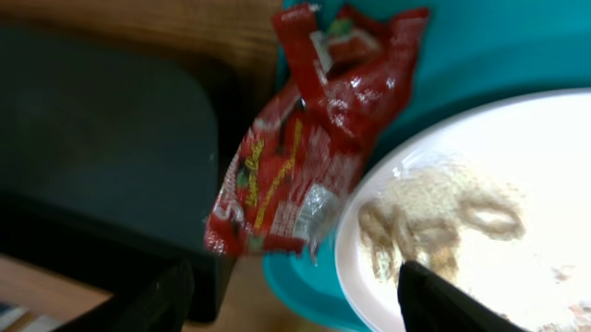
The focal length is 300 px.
1. Suppose a robot drags the teal tray near 508,46 a little to the right. Relative to the image, is that toward the centre or away from the centre?
a: toward the centre
b: away from the centre
b
2. Turning the image 90 degrees clockwise, in which half would the teal tray near 508,46 land, top or bottom?
a: bottom
b: top
a
